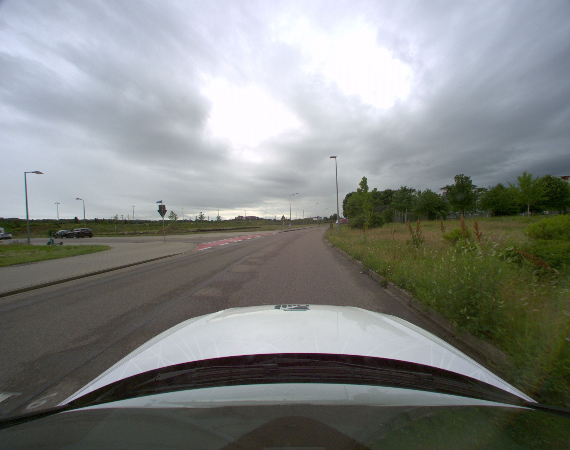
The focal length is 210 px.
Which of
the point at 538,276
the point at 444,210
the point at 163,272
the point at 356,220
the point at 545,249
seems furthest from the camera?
the point at 444,210

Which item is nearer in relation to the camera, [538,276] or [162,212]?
[538,276]

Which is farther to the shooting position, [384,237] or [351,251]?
[384,237]

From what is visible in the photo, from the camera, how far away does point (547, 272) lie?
377 centimetres

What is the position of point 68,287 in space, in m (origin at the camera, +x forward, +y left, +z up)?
(5.12, 5.29, -1.50)

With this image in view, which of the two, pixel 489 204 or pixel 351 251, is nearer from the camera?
pixel 351 251

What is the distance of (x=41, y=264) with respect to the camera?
782 centimetres

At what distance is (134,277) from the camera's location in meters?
5.98

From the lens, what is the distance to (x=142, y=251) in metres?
11.8

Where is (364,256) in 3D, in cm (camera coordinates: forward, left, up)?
(696, -245, -107)

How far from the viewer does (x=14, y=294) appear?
4663mm

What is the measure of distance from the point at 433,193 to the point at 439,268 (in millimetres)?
61940

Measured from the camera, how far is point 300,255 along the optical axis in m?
9.45

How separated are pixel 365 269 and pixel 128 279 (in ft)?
21.7

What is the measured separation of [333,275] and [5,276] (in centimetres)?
921

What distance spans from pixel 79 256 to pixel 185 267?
22.0 ft

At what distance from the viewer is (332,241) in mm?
14256

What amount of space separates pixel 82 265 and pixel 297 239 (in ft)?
42.2

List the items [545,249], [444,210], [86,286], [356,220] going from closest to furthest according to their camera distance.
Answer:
[545,249] < [86,286] < [356,220] < [444,210]

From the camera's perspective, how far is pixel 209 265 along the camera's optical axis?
7.49 meters

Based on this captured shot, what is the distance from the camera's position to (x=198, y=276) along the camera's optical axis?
5.80 m

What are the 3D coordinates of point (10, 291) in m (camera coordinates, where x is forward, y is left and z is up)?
(4.80, 6.27, -1.50)

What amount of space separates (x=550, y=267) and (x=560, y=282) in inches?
31.8
